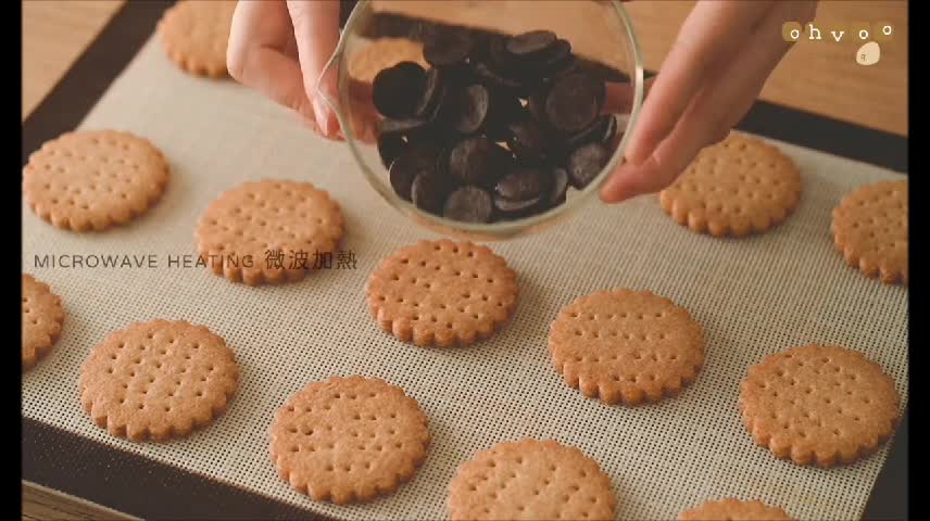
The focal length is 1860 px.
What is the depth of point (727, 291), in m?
0.725
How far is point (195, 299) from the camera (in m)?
0.724
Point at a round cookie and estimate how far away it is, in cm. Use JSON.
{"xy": [158, 380], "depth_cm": 69.2}
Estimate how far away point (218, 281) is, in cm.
73.0
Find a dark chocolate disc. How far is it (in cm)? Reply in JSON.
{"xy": [574, 102], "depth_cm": 64.1}
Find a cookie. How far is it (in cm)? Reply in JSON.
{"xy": [349, 440], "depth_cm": 67.3}
